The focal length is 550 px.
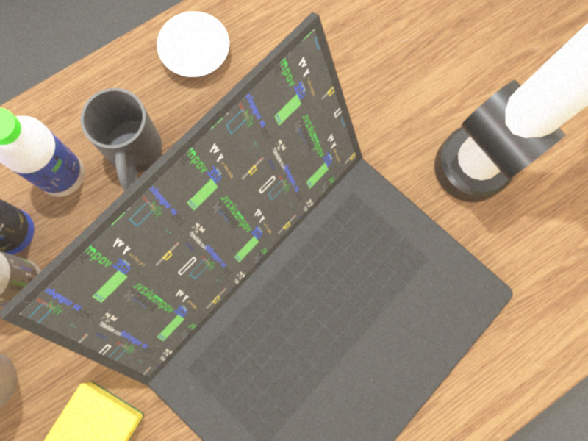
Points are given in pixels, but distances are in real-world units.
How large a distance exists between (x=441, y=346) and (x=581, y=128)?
1.043ft

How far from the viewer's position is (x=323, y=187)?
60.7cm

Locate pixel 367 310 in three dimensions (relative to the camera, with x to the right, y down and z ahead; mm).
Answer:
(79, 97, 596)

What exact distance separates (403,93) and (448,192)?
133 mm

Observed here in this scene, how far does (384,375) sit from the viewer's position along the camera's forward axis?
583 millimetres

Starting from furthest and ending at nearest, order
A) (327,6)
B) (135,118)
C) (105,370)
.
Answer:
(327,6) > (135,118) > (105,370)

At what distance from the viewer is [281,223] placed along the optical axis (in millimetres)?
588

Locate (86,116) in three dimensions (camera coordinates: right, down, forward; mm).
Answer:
(-212, -106, 565)

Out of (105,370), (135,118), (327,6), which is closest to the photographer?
(105,370)

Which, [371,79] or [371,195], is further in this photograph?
[371,79]

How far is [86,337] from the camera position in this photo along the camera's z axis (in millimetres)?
470

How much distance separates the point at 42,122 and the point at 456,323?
520 millimetres

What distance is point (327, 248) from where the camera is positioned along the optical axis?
1.998ft

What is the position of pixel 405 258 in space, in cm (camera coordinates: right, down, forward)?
(12.3, 4.2, 61.1)

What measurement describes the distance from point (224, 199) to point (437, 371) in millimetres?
292

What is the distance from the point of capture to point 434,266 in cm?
61.0

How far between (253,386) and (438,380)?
19.4 centimetres

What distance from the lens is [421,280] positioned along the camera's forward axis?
606 millimetres

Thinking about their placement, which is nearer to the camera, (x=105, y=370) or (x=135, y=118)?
(x=105, y=370)

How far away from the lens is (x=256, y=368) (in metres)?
0.579

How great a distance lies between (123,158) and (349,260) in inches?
10.28

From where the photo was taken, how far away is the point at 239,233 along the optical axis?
54.4cm

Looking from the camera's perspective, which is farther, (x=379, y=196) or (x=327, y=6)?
(x=327, y=6)
